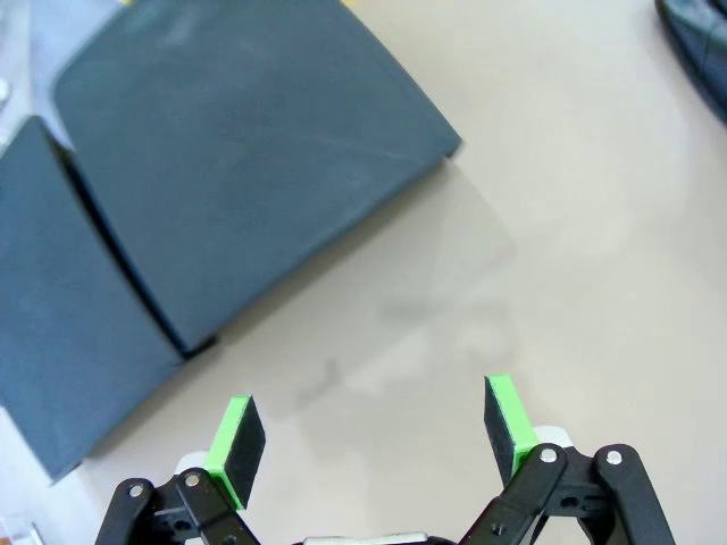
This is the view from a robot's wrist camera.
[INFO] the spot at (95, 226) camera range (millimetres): 243
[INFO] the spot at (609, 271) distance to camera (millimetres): 254
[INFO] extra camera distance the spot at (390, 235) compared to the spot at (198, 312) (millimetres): 46
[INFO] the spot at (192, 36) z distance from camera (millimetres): 226
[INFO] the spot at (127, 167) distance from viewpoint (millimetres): 236
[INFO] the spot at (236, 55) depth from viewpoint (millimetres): 225
